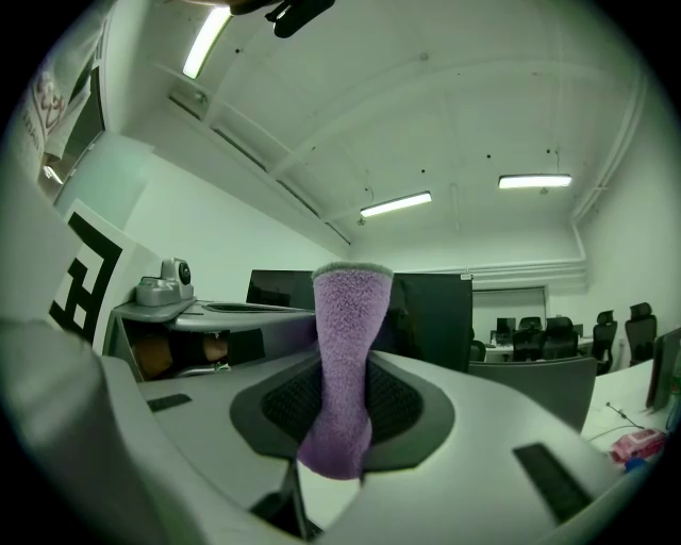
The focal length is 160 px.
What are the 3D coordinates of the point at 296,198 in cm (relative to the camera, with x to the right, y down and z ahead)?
(-97.0, -150.6, 303.6)

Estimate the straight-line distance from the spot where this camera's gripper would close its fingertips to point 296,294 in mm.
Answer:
333

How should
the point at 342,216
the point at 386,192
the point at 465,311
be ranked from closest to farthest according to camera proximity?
the point at 465,311 → the point at 386,192 → the point at 342,216

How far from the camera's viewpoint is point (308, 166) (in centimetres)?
255.9

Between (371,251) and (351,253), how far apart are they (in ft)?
2.056

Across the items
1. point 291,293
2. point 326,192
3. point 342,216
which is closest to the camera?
point 291,293

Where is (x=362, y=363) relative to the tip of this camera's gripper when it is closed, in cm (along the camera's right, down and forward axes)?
(1.8, 0.0, -2.1)

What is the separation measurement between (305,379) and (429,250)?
3499 millimetres

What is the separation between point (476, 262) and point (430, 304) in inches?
122.10

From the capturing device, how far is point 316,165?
2.521 m

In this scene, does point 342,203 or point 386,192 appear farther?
point 342,203

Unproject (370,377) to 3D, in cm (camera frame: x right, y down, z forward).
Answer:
(1.5, 6.0, 8.2)

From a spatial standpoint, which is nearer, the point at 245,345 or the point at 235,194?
the point at 245,345

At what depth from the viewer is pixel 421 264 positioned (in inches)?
121.50

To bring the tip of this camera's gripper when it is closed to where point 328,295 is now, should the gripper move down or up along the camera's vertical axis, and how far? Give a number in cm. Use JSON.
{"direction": "up", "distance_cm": 3.9}

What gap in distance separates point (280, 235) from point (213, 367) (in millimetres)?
2944

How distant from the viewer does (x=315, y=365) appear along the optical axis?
81mm

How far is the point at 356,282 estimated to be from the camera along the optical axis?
99 millimetres

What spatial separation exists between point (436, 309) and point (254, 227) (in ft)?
8.903

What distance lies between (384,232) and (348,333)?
3.998m

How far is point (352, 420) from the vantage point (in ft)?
0.251

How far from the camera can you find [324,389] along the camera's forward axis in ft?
0.277

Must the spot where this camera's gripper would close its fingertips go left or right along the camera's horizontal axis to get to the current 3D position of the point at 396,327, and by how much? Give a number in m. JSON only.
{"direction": "right", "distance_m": 0.116}

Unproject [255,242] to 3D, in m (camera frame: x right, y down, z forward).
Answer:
(-1.383, -0.474, 2.319)

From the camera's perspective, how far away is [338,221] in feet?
13.045

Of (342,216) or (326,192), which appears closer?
(326,192)

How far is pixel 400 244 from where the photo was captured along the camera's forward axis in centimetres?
347.7
